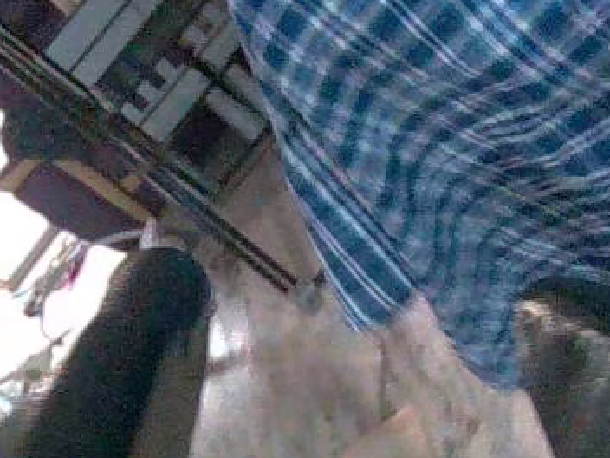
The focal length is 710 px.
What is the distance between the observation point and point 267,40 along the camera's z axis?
0.309 metres

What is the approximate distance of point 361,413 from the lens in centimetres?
117.7

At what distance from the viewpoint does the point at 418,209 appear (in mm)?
334

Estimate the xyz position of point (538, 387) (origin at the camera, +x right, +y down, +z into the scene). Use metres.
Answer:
(0.031, 0.021, 0.093)

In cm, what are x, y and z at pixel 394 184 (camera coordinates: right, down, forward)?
(4.2, -2.0, 32.9)

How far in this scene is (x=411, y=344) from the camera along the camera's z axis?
1191 mm

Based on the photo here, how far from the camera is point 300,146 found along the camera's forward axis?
355mm

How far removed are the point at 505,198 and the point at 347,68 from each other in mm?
91

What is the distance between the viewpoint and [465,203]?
326 mm

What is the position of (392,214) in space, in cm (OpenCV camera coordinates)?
(4.2, -0.7, 33.8)

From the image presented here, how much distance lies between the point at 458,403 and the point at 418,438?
82 mm

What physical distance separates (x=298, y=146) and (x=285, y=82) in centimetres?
4.5

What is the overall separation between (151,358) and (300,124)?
0.278 meters

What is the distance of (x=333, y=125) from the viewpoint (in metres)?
0.319

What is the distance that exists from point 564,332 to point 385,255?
0.286 m

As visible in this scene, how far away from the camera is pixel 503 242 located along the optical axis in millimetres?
330

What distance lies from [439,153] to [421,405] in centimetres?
84.9

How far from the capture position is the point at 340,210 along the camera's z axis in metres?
0.367
